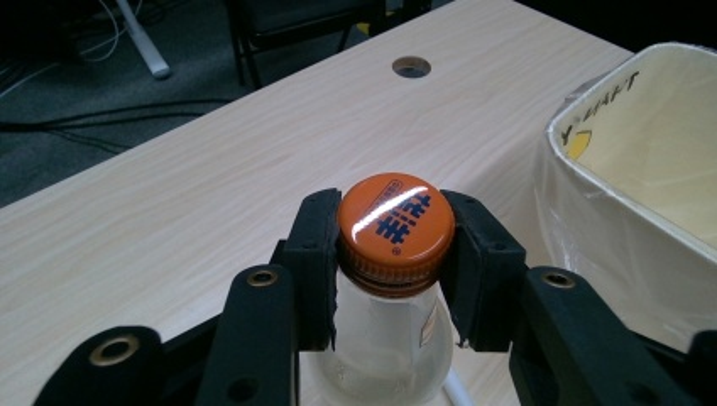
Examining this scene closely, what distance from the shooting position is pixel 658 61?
24.3 centimetres

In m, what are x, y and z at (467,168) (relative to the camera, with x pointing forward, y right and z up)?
(0.368, 0.109, 0.035)

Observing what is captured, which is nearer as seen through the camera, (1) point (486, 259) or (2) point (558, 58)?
(1) point (486, 259)

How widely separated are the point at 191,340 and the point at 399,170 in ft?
1.034

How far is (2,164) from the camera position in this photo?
127.1 centimetres

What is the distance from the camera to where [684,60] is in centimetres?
23.9

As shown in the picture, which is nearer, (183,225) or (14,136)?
(183,225)

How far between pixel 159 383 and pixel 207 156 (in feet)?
1.165

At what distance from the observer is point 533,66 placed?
47.2cm

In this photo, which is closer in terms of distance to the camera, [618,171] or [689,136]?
[689,136]

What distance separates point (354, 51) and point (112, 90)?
4.779 ft

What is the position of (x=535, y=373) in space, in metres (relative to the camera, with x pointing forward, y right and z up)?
(0.070, 0.034, -0.033)

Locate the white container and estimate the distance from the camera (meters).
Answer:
(592, 195), 0.170 meters

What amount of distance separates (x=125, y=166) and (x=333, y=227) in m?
0.371

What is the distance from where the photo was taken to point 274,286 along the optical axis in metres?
0.068

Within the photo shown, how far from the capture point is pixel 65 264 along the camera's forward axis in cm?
30.8

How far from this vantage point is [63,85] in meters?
1.533

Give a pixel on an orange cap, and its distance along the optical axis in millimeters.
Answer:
(394,222), 89 millimeters

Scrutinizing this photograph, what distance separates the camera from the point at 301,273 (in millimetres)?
76
